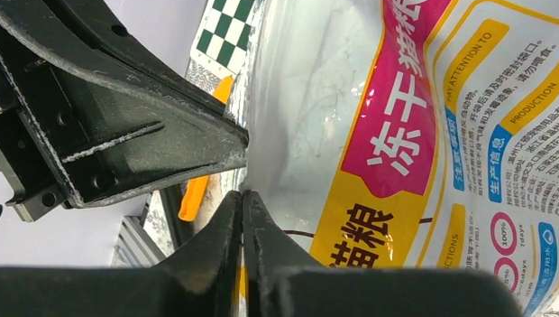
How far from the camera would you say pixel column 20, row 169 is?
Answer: 0.155 m
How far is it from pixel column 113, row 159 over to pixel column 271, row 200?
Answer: 0.073 m
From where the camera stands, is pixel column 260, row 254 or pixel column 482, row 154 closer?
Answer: pixel column 260, row 254
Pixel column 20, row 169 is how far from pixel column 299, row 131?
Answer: 0.119 m
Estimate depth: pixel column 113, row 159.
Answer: 0.163 m
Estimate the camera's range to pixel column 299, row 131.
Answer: 0.138 m
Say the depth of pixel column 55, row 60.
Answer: 0.133 m
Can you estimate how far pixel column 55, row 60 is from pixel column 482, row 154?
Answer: 0.174 m
